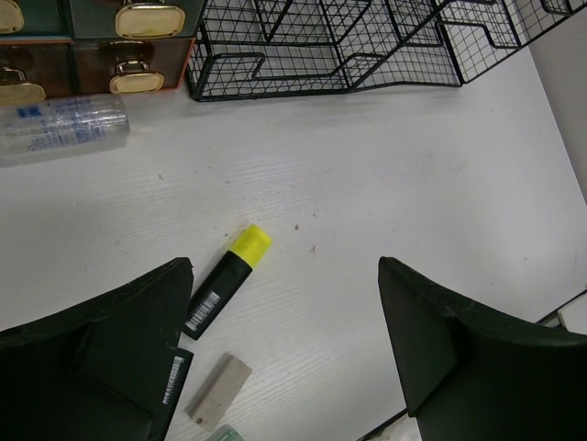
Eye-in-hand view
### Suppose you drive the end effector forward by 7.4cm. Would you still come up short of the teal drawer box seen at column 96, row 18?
Yes

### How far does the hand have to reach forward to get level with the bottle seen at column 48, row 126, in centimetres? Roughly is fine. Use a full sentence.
Looking down the gripper's axis, the fingertips are behind the bottle seen at column 48, row 126 by 13cm.

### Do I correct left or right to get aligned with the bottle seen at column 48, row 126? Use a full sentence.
Aligning the TCP with the bottle seen at column 48, row 126 requires a shift to the left.

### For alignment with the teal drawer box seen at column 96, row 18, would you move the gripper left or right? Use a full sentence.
The teal drawer box seen at column 96, row 18 lies to the gripper's left.

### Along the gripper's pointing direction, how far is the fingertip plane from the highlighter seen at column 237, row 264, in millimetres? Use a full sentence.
Counting only the direction the gripper points, the highlighter seen at column 237, row 264 is ahead of the jaw tips by 81mm.

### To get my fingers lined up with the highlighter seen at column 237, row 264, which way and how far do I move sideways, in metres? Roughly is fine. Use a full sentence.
In the left-right direction, the highlighter seen at column 237, row 264 is displaced from the claw by 0.04m left.

